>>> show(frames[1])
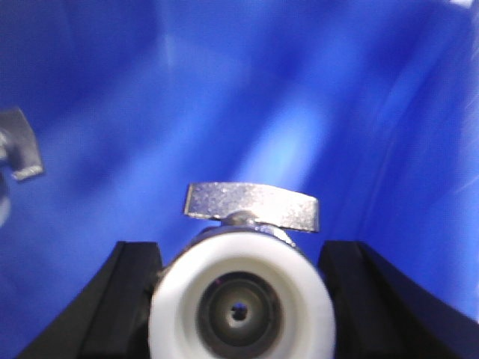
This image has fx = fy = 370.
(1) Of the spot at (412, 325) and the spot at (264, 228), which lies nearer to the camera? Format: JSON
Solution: {"estimate": "spot at (412, 325)"}
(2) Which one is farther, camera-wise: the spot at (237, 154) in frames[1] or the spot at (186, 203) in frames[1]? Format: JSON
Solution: {"estimate": "spot at (237, 154) in frames[1]"}
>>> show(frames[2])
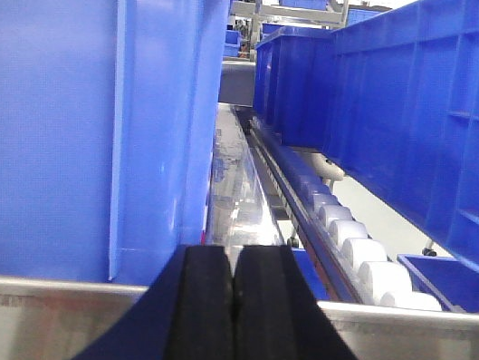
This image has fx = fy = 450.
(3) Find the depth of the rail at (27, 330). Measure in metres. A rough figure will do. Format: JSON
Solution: {"estimate_m": 0.13}
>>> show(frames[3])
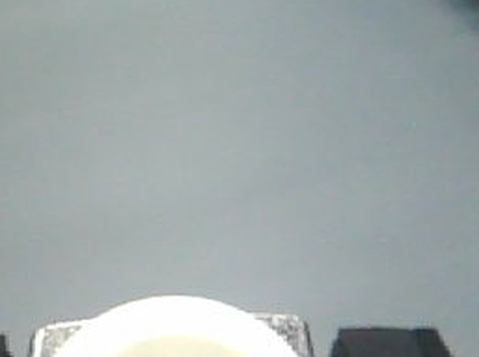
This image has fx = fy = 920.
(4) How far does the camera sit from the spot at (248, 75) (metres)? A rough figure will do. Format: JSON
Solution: {"estimate_m": 1.97}
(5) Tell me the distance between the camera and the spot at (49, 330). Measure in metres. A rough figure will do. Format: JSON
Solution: {"estimate_m": 0.13}
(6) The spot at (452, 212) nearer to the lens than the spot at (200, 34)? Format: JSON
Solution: {"estimate": true}
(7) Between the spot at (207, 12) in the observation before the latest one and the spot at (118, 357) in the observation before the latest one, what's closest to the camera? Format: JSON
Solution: {"estimate": "spot at (118, 357) in the observation before the latest one"}
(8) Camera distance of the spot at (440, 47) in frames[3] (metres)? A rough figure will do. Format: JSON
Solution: {"estimate_m": 2.10}
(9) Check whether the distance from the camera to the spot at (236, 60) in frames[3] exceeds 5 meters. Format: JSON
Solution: {"estimate": false}
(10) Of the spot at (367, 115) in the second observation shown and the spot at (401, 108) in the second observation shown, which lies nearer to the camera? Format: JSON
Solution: {"estimate": "spot at (401, 108) in the second observation shown"}
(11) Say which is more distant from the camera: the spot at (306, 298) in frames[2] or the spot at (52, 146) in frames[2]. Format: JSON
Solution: {"estimate": "spot at (52, 146) in frames[2]"}
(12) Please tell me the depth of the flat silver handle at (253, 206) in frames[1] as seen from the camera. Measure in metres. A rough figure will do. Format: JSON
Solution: {"estimate_m": 0.12}
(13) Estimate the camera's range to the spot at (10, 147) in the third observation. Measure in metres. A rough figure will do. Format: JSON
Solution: {"estimate_m": 1.75}
